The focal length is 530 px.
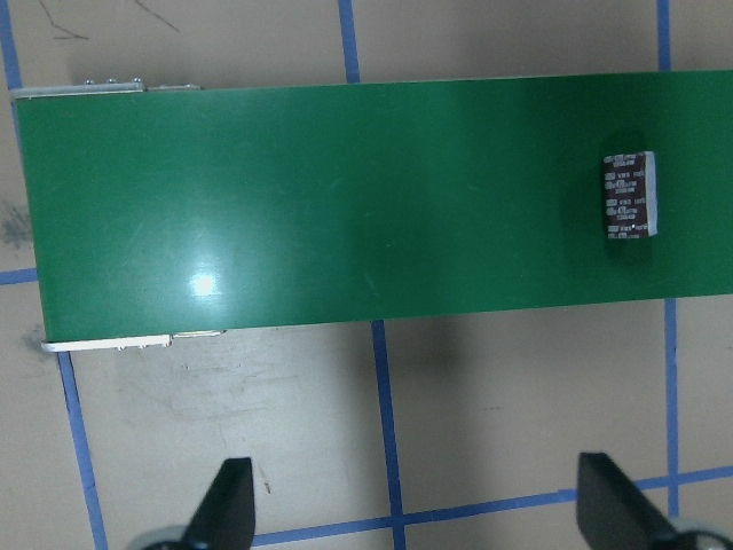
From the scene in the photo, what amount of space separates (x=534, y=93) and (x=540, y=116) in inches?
0.60

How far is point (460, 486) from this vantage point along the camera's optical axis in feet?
1.46

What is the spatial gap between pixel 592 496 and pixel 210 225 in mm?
274

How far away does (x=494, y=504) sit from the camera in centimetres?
44.8

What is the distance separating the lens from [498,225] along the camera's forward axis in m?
0.35

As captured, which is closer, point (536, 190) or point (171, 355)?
point (536, 190)

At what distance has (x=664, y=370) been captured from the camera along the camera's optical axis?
0.44 m

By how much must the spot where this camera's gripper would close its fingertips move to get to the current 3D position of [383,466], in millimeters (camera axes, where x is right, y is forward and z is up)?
(-2, 277, -101)

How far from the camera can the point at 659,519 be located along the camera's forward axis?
111 mm

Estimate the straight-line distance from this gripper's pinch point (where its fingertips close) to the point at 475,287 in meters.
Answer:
0.21

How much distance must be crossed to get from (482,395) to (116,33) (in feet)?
1.29

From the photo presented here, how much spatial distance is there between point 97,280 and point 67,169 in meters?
0.07

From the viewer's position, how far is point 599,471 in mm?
133

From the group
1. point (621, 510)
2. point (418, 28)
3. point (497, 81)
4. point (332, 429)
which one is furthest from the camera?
point (332, 429)

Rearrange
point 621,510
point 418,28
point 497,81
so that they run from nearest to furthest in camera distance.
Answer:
1. point 621,510
2. point 497,81
3. point 418,28

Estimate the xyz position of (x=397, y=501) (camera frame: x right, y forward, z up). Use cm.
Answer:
(2.2, 44.2, -19.0)

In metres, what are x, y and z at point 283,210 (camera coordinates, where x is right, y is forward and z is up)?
(-0.057, 0.342, 0.041)

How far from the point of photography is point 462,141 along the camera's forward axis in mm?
346

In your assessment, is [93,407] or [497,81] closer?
[497,81]

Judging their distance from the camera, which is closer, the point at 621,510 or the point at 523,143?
the point at 621,510

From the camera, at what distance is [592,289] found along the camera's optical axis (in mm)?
363

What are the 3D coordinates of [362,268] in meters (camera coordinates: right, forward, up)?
(-0.006, 0.349, 0.004)

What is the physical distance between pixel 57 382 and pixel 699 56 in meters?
0.56

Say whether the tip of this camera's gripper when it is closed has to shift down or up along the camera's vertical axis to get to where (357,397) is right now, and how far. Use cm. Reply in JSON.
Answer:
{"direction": "down", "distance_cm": 4.1}

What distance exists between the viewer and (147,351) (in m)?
0.41

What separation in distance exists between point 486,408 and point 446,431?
38 mm

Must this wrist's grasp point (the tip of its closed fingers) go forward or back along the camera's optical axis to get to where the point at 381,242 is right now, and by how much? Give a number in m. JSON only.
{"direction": "forward", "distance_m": 0.188}
